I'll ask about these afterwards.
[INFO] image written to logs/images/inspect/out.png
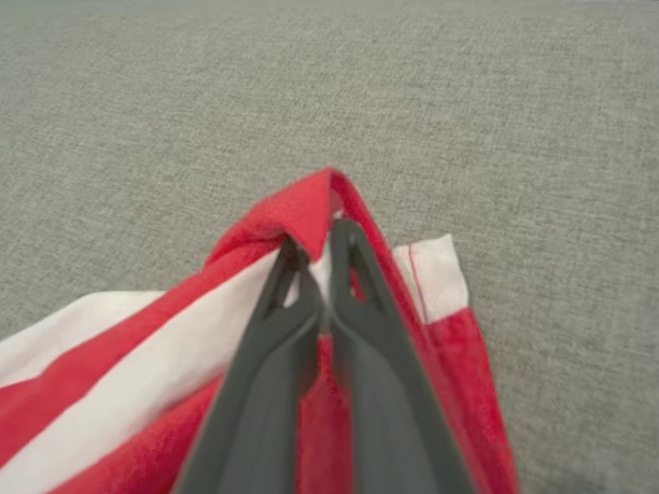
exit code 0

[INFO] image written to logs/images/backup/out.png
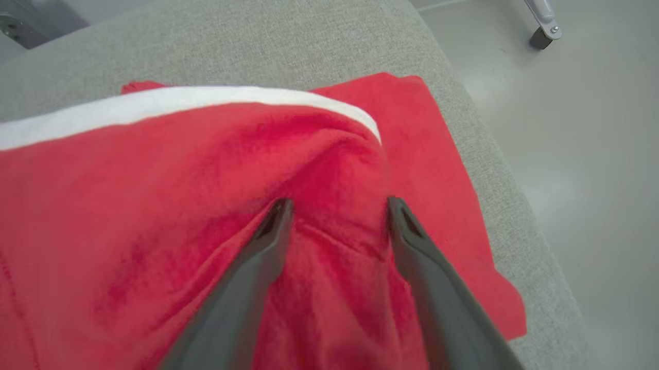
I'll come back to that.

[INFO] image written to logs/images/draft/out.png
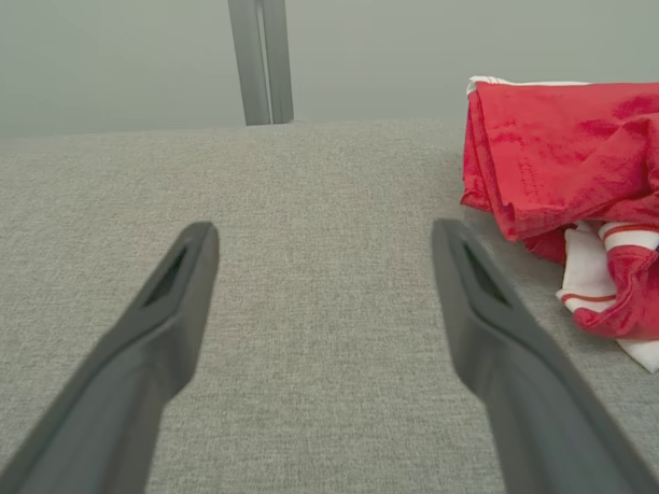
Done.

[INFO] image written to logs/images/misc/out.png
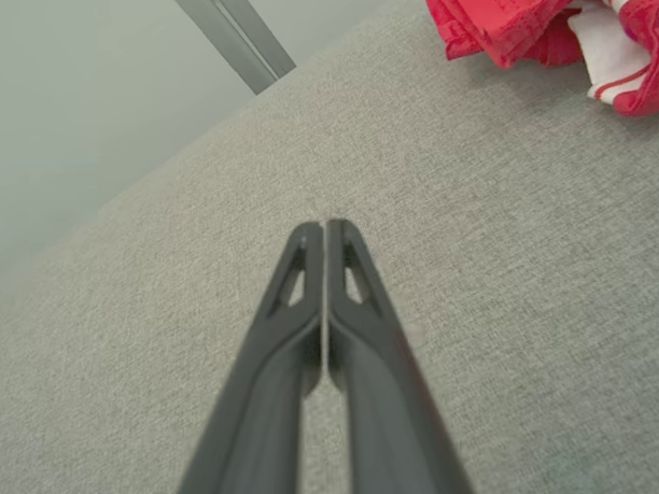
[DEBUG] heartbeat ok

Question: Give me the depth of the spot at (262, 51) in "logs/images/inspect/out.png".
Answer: 221 millimeters

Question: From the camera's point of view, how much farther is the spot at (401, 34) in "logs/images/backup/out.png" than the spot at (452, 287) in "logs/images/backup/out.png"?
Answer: 137 millimeters

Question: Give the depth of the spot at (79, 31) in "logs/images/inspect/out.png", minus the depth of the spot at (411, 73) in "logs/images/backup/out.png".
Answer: 79 millimeters

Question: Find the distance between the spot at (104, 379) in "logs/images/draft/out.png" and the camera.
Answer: 72 millimeters

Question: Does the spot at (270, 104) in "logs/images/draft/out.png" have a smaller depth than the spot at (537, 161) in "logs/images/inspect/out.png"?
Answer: no

